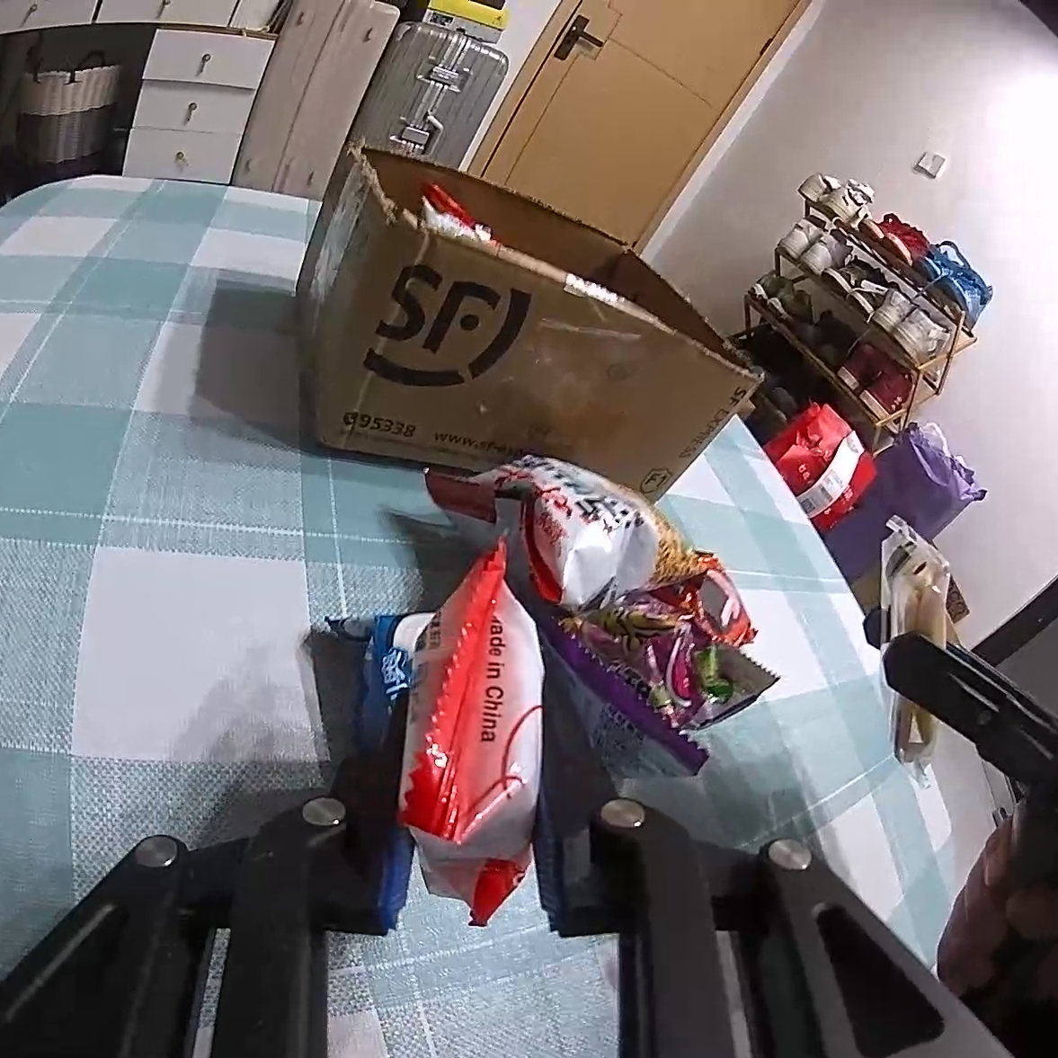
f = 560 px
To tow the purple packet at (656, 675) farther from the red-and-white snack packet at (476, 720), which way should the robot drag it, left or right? right
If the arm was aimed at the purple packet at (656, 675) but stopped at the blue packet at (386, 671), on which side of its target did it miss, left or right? left
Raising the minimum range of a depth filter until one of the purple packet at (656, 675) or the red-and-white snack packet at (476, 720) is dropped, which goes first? the red-and-white snack packet
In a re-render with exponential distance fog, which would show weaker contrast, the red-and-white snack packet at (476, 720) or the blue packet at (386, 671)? the blue packet
